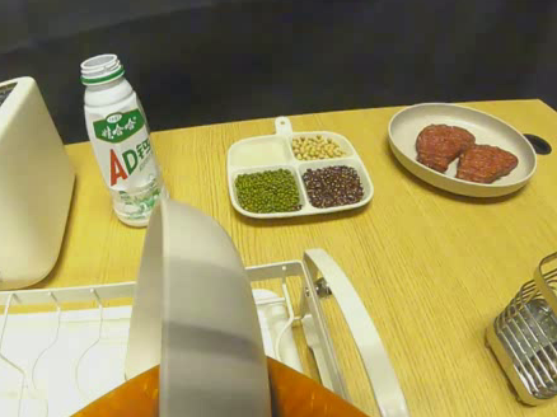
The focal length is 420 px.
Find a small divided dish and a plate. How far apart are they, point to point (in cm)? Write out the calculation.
Small divided dish: at (258, 155), depth ≈ 50.7 cm
Plate: at (429, 113), depth ≈ 51.7 cm
Gap across the image ≈ 25.4 cm
Depth gap = 51.7 - 50.7 = 1.0 cm
Total distance = √(gap across the image² + depth gap²) = √(25.4² + 1.0²) = 25.4 cm
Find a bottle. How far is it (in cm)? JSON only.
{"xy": [117, 126], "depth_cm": 36.4}
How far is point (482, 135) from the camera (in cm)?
47.6
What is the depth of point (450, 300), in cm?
31.4
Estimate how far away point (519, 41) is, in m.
0.64
